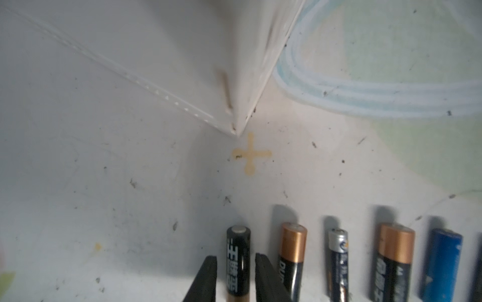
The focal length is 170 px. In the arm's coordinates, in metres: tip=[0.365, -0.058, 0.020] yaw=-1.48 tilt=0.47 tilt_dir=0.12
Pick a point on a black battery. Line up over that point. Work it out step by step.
Black battery: at (237, 248)
Spot straight below the gripper: (237, 253)
Gap right in the picture ≈ 0.000 m
Gap up in the picture ≈ 0.004 m
Picture right, in the arm's axes = (cos(yaw), sin(yaw)) = (cos(-1.48), sin(-1.48)) = (0.091, -0.996)
Picture up, in the arm's axes = (-sin(yaw), cos(yaw)) = (0.996, 0.091)
Move = gap right × picture right + gap up × picture up = 0.000 × (0.091, -0.996) + 0.004 × (0.996, 0.091) = (0.004, 0.000) m
Target = tip + move = (0.365, -0.058) + (0.004, 0.000) = (0.369, -0.058) m
Distance to move = √(0.004² + 0.000²) = 0.004 m
Lined up to begin with (within 0.02 m)? 0.004 < 0.02, so yes
